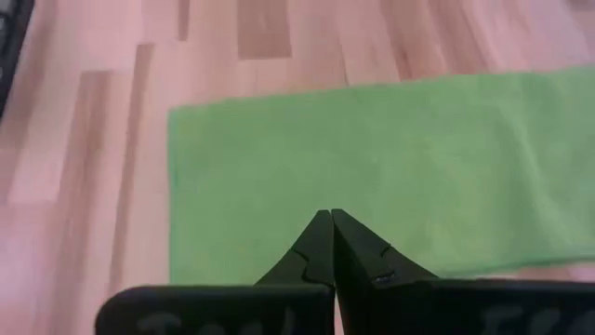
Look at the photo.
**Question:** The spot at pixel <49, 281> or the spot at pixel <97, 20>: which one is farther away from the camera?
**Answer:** spot at pixel <97, 20>

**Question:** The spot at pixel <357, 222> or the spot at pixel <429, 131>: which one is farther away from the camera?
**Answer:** spot at pixel <429, 131>

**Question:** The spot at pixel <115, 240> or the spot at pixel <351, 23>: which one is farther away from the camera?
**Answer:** spot at pixel <351, 23>

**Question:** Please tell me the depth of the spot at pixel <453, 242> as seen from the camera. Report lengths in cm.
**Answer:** 19.8

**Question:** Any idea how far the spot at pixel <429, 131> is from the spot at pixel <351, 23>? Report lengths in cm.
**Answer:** 11.6

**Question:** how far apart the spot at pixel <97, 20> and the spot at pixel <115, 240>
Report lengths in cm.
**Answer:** 19.4

